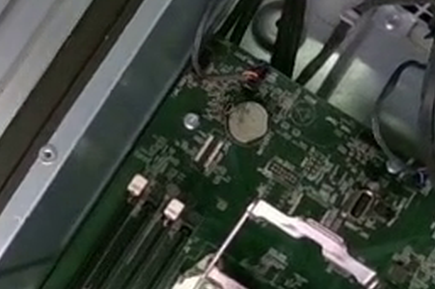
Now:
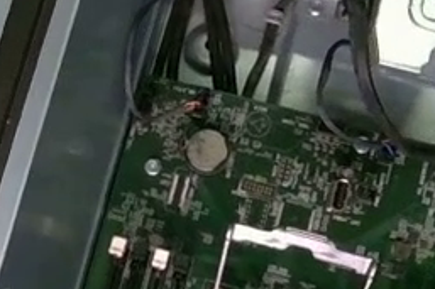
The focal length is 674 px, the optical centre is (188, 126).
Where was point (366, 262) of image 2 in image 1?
[369, 274]
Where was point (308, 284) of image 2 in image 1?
[302, 277]
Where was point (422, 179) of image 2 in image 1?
out of view
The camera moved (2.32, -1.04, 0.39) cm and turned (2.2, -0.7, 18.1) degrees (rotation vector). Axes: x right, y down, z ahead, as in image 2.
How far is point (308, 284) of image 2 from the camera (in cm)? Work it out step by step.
In image 1: (302, 277)
Lens distortion: small
With the camera's turn undone = (302, 277) rotated by (-2.2, 0.7, -18.1) degrees = (357, 260)
Disparity in x = 357 - 308 = 49 px
Pixels from centre = 357 - 188 = 169 px
Depth = (focal length * move right - pixels from centre * move ahead) / disparity = (674 * 2.32 - 169 * 0.39) / 49 = (1563.68 - 65.91) / 49 = 1497.77 / 49 = 30.6 cm
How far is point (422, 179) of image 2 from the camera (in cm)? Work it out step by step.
In image 1: out of view, so can't triangulate
Depth: about 31.3 cm
